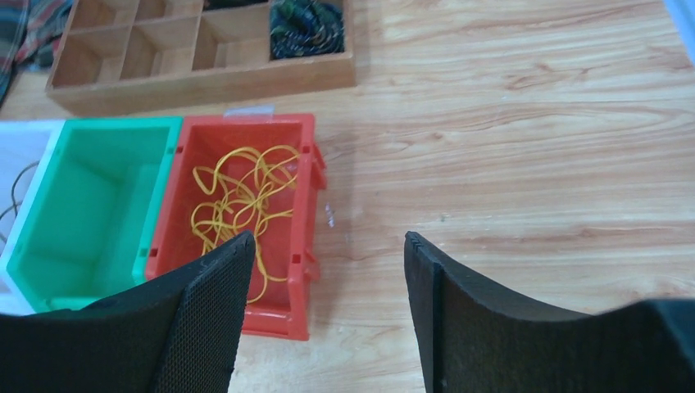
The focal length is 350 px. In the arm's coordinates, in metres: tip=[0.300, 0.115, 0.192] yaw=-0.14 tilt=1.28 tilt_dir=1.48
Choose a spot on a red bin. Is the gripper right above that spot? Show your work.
Red bin: pixel (247, 123)
Spot straight below the gripper: (366, 296)
Error right in the image: about -0.093 m
Error up in the image: about 0.134 m
Image right, in the arm's axes = (cos(yaw), sin(yaw)) = (cos(-0.14), sin(-0.14)) = (0.990, -0.140)
Image up, in the arm's axes = (-sin(yaw), cos(yaw)) = (0.140, 0.990)
Move = error right * image right + error up * image up = -0.093 * (0.990, -0.140) + 0.134 * (0.140, 0.990) = (-0.073, 0.146) m
Target = tip + move = (0.300, 0.115) + (-0.073, 0.146) = (0.227, 0.261) m
Length of the move = sqrt((-0.073)^2 + 0.146^2) = 0.163 m
Lined up (within 0.02 m)? 0.163 >= 0.02, so no
